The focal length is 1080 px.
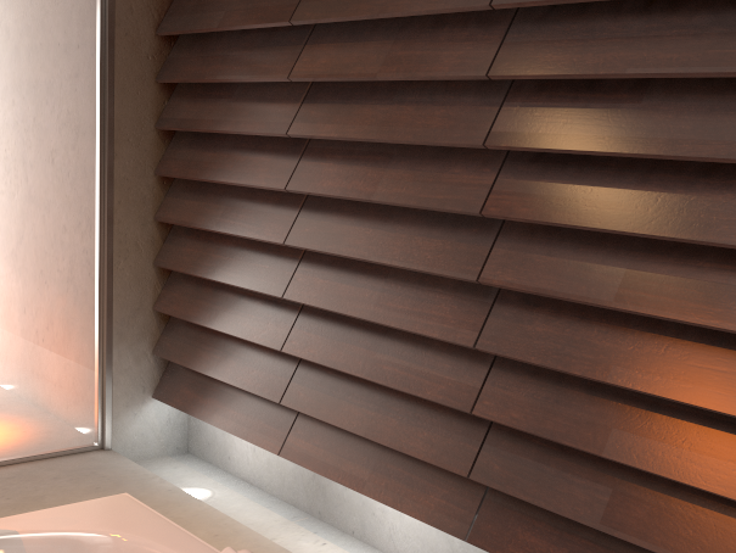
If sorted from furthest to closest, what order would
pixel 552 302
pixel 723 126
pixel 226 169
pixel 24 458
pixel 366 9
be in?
pixel 24 458 → pixel 226 169 → pixel 366 9 → pixel 552 302 → pixel 723 126

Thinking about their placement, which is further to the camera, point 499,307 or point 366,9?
point 366,9

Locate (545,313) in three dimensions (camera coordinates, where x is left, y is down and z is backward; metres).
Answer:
(-0.48, 0.10, -2.90)

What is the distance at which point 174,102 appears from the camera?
14.7ft

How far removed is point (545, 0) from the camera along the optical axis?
275 centimetres

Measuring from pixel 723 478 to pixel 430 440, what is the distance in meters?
1.04

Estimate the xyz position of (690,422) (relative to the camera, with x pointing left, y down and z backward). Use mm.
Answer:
(-773, 349, -2551)

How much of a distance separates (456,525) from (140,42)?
7.88ft

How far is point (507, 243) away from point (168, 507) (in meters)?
1.70

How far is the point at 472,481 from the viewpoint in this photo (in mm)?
3196

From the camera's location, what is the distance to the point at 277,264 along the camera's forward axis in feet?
12.9

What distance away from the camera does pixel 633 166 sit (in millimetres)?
2663

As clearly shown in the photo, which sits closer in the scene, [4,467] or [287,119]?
[287,119]

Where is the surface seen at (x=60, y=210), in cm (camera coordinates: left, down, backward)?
(121, -26, -434)

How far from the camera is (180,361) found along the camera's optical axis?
4439mm

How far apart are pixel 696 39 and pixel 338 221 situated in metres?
1.49

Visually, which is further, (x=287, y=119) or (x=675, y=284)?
(x=287, y=119)

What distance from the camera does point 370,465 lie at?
11.6 ft

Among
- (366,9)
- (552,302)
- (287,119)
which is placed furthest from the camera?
(287,119)

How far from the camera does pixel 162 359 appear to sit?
4.67m

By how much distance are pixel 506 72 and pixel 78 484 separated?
2.34 meters

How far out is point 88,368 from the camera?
4.50m

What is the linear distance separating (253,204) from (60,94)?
0.92 meters
